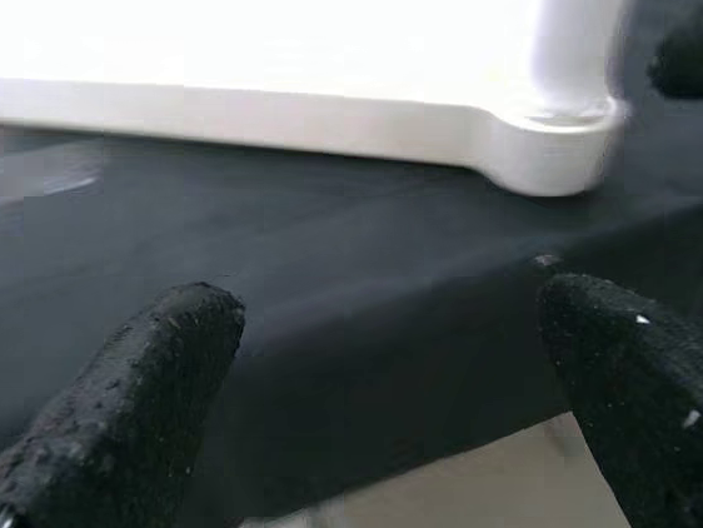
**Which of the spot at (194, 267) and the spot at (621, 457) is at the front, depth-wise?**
The spot at (621, 457).

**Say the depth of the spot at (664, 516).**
About 0.068m.

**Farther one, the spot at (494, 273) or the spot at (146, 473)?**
The spot at (494, 273).

